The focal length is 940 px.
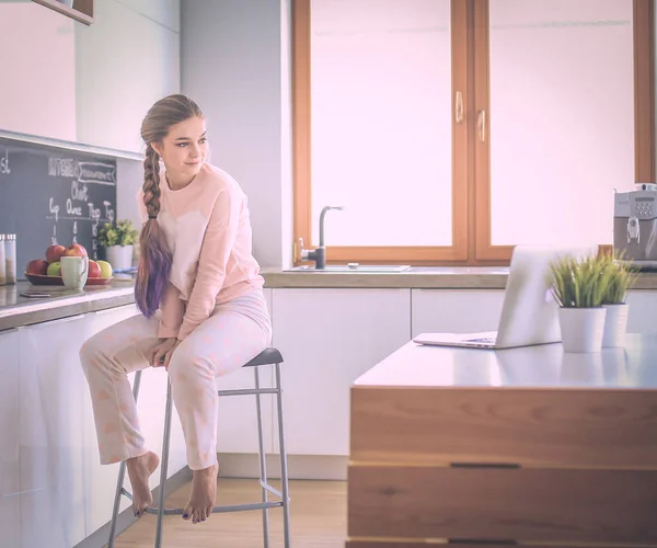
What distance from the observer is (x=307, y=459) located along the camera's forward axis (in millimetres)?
4082

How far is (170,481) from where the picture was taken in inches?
150

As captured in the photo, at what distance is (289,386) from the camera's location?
3.97 meters

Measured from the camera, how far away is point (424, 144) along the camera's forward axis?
445cm

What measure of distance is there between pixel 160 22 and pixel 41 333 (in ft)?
6.28

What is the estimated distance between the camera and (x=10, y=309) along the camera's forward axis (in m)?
2.42

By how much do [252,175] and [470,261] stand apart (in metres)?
1.10

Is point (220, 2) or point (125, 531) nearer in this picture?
point (125, 531)

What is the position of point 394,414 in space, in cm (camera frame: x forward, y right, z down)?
(165, 12, 25)

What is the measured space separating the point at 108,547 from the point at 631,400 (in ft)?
6.39

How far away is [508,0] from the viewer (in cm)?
434

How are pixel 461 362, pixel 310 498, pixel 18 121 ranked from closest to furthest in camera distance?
pixel 461 362, pixel 18 121, pixel 310 498

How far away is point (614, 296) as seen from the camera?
218 centimetres

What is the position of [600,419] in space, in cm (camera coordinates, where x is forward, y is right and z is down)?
(161, 47, 25)

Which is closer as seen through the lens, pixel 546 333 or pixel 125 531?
pixel 546 333

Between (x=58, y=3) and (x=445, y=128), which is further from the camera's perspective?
(x=445, y=128)

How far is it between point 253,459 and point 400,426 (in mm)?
2605

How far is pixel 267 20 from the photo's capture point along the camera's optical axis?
4309 mm

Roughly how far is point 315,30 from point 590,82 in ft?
4.30

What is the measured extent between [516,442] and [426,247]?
286 cm

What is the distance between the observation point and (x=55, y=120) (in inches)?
124

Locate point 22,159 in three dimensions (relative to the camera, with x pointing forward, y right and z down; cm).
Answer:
(346, -113, -42)

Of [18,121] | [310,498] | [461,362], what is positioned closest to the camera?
[461,362]
